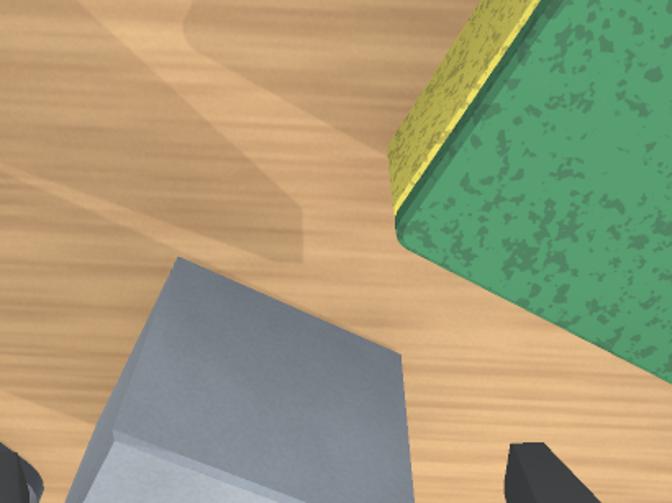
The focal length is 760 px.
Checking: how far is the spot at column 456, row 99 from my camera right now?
about 11.8 centimetres
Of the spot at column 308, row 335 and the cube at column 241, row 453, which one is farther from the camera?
the spot at column 308, row 335
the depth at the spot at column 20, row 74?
about 14.1 centimetres
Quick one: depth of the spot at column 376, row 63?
about 13.9 centimetres
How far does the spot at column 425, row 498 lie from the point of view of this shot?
about 19.6 centimetres
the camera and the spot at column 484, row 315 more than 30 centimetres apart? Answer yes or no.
no
